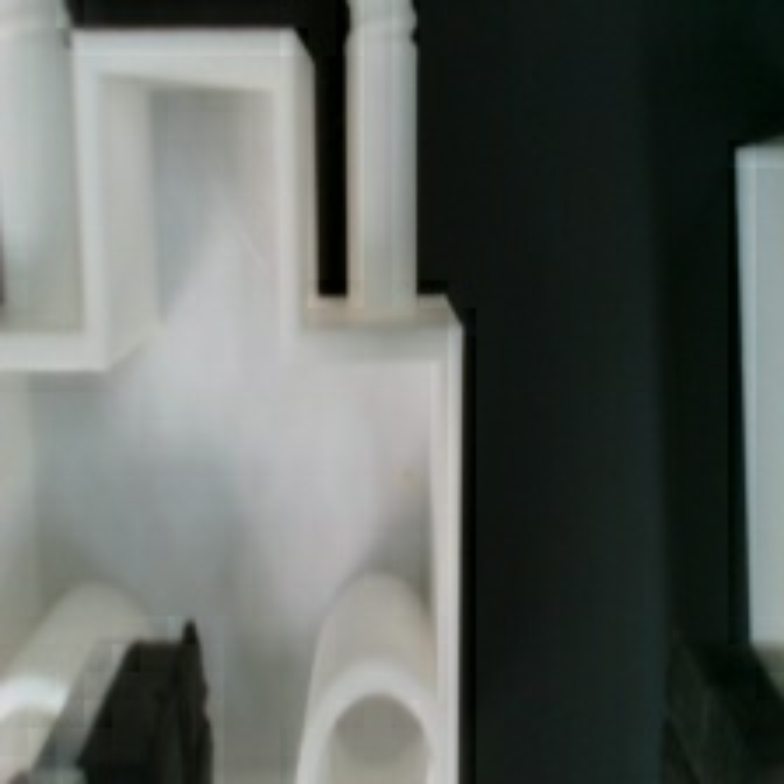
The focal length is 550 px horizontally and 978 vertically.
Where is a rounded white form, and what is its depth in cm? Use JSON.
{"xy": [390, 715], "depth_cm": 14.1}
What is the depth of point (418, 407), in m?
0.135
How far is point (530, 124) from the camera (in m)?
0.130
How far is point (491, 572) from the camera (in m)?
0.143
